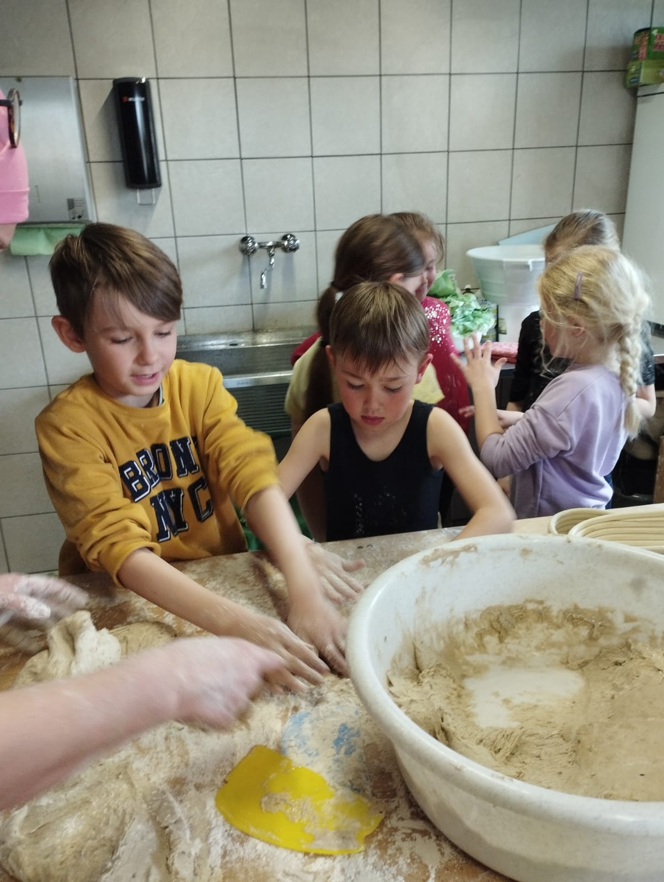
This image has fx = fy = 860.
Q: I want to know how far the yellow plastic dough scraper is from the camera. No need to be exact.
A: Roughly 759 mm.
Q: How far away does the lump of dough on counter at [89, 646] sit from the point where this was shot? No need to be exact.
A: Around 864 mm.
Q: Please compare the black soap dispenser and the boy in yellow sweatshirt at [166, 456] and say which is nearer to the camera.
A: Pretty sure it's the boy in yellow sweatshirt.
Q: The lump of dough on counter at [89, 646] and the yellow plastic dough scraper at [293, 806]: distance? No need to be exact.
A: Somewhere around 262 mm.
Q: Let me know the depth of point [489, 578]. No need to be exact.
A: Roughly 885 mm.
